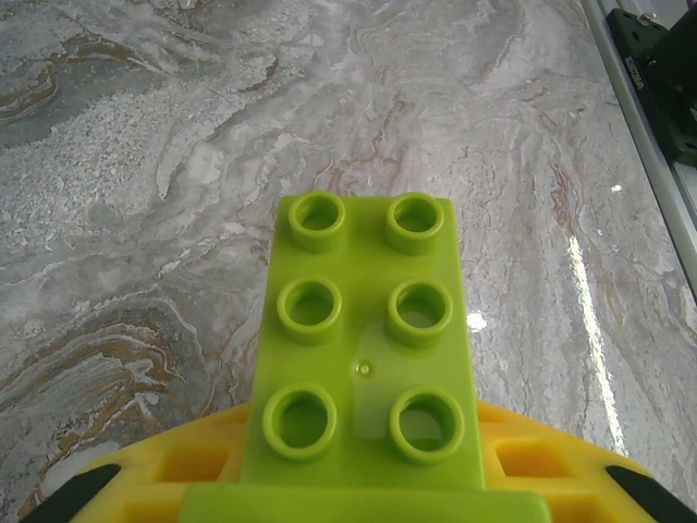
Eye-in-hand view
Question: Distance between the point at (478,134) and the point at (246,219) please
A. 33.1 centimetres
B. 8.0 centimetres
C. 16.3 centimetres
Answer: C.

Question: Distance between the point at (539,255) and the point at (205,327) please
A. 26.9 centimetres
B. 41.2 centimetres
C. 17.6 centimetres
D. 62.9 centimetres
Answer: C.

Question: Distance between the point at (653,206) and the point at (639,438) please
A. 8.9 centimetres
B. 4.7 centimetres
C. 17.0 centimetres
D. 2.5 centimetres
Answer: C.

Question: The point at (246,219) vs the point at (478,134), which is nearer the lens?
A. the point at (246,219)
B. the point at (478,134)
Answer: A.

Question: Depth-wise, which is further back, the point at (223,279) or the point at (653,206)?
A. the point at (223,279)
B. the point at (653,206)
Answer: B.

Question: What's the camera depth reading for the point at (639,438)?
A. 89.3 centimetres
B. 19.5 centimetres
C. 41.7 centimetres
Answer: B.

